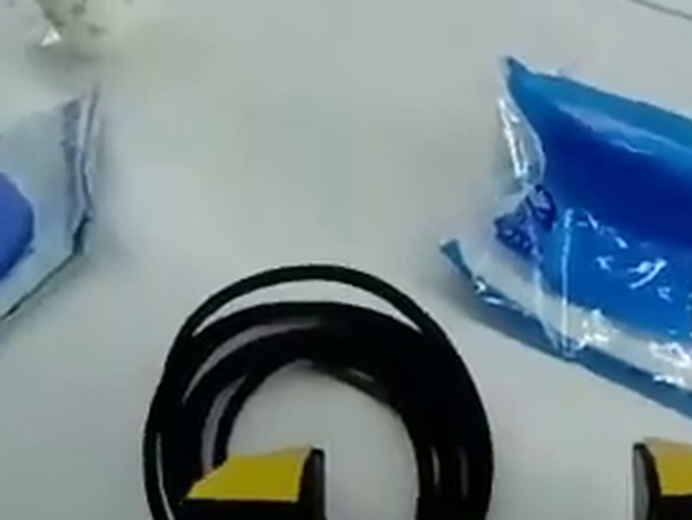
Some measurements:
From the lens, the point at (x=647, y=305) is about 0.15 metres away.
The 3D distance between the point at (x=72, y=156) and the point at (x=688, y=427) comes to 0.27 metres.
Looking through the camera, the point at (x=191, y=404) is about 0.17 metres away.
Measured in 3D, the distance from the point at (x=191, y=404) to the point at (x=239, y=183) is 0.09 metres.
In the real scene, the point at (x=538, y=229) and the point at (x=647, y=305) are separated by 0.04 metres, point to point.
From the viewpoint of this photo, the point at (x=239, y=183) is 0.22 metres away.
